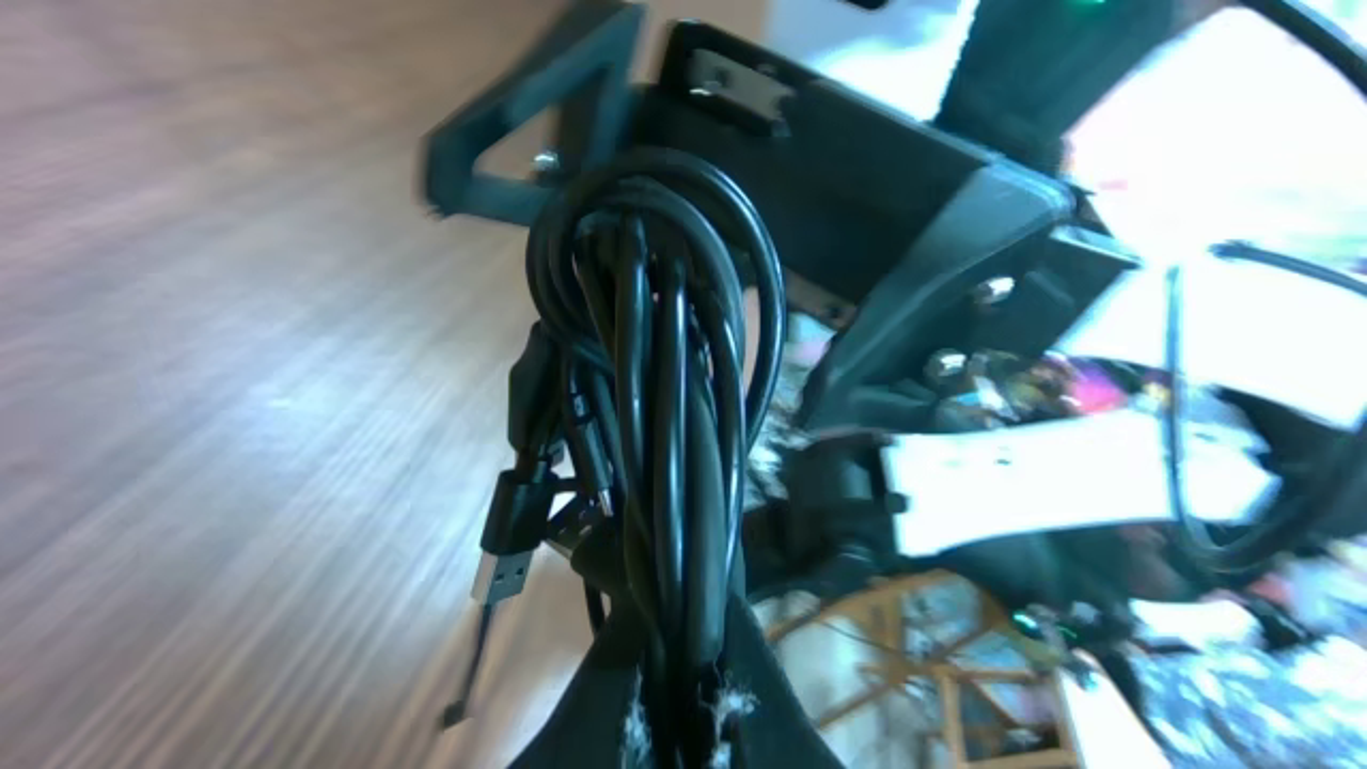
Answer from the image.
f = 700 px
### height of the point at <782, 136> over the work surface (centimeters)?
25.6 cm

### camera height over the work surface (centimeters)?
29.8 cm

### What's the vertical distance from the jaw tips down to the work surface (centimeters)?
23.8 cm

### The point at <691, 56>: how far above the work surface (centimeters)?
24.3 cm

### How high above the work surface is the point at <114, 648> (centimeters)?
0.0 cm

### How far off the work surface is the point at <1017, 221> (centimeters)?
29.6 cm

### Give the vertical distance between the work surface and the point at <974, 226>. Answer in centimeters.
28.9 cm

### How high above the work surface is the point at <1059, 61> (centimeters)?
32.7 cm

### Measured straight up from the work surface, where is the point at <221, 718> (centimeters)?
0.0 cm

